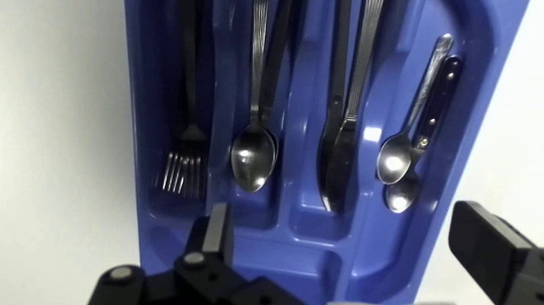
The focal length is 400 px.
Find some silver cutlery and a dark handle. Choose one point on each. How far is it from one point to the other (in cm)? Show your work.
Silver cutlery: pixel (402, 192), depth ~ 39.5 cm
Dark handle: pixel (451, 67), depth ~ 33.9 cm
Gap across the image ~ 11.2 cm
Depth gap = 39.5 - 33.9 = 5.6 cm
Total distance = sqrt(gap across the image**2 + depth gap**2) = sqrt(11.2**2 + 5.6**2) = 12.5 cm
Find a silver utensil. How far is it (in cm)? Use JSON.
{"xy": [394, 155], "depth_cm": 37.9}
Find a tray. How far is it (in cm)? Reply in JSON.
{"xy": [350, 255], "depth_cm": 40.2}
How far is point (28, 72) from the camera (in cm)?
38.6
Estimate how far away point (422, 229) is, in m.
0.386
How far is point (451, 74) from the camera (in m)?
0.339
